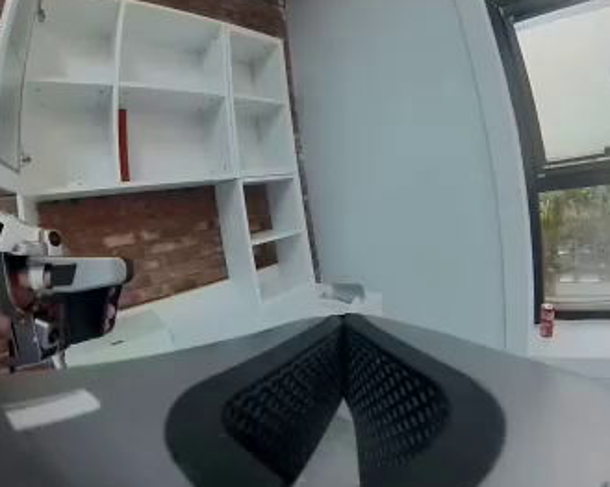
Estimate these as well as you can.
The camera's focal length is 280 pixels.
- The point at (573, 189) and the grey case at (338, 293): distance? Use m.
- 1.141 m
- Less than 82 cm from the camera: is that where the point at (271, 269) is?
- No
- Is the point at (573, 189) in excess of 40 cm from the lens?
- Yes
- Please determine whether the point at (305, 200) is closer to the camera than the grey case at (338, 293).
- No
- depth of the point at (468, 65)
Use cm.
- 79.8 cm
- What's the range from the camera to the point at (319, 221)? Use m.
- 1.624 m
